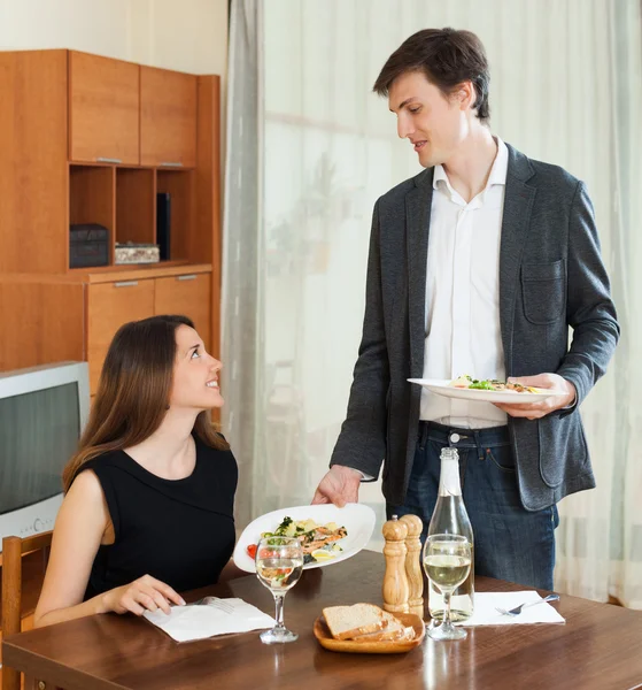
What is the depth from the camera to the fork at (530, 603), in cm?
296.6
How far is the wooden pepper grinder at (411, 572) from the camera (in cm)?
297.3
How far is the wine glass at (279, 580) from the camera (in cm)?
276.1
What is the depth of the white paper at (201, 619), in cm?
287.8
